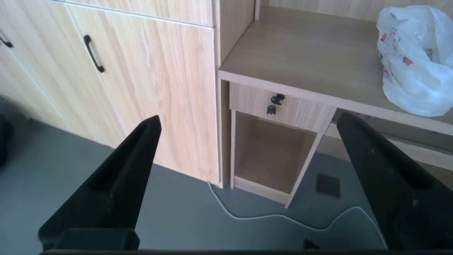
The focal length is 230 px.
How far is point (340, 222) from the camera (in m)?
1.022
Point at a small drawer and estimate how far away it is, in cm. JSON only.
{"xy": [301, 113], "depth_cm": 63.2}
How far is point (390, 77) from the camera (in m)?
0.532
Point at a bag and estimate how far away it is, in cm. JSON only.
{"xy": [420, 74], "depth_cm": 46.6}
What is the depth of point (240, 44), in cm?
68.9
